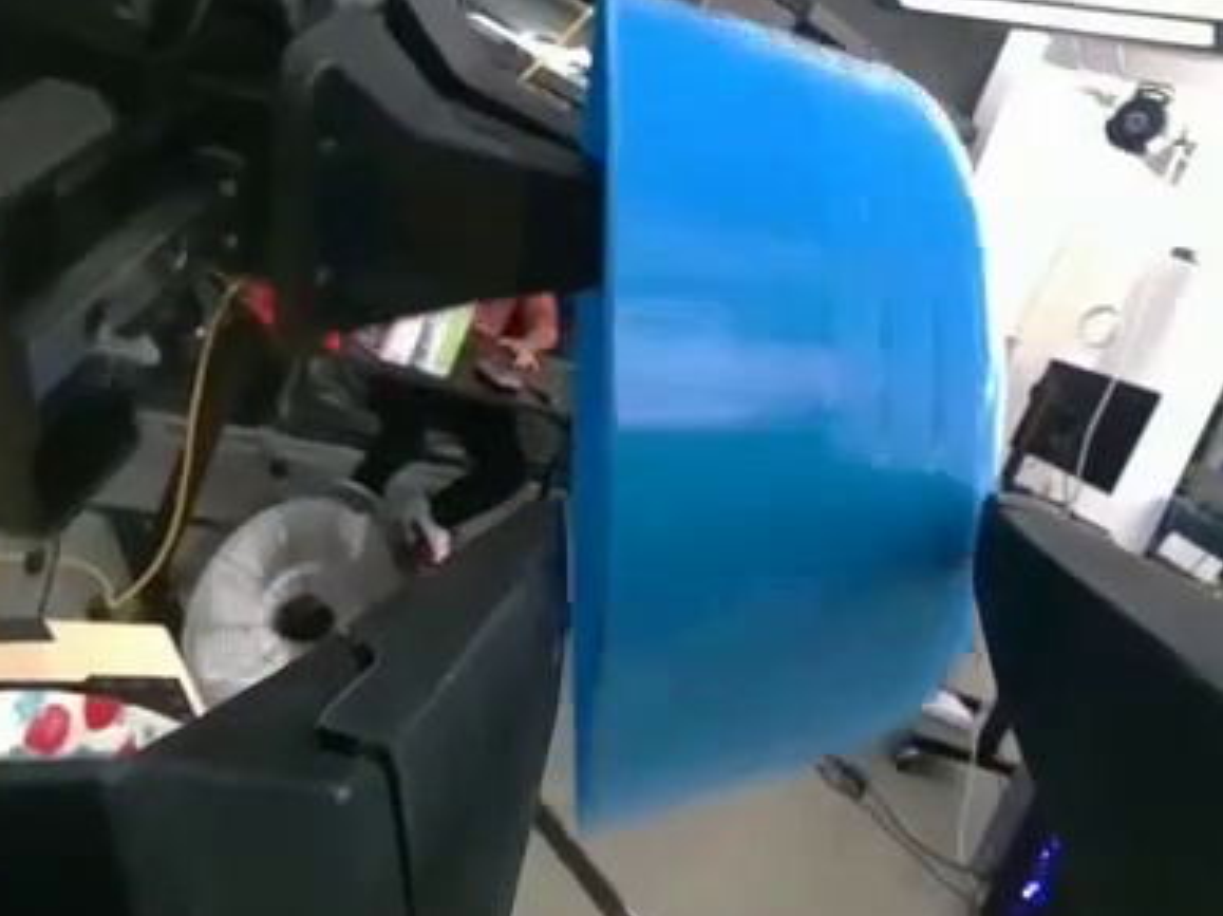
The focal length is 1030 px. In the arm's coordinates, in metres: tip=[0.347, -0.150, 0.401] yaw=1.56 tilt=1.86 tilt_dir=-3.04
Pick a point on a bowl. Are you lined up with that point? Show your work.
Bowl: at (761, 394)
Where the gripper would land if it went straight down: (786, 540)
Offset right in the picture ~ -0.009 m
Offset up in the picture ~ -0.009 m (as if seen from straight overhead; perspective puts the point's pixel above the landing spot)
Picture right, in the arm's axes = (cos(yaw), sin(yaw)) = (cos(1.56), sin(1.56)) = (0.011, 1.000)
Picture up, in the arm's axes = (-sin(yaw), cos(yaw)) = (-1.000, 0.011)
Move = offset right * picture right + offset up * picture up = -0.009 * (0.011, 1.000) + (-0.009) * (-1.000, 0.011) = (0.009, -0.009) m
Goal = tip + move = (0.347, -0.150) + (0.009, -0.009) = (0.356, -0.159) m
Distance to move = sqrt(0.009**2 + (-0.009)**2) = 0.013 m
Lined up (within 0.02 m)? 0.013 < 0.02, so yes
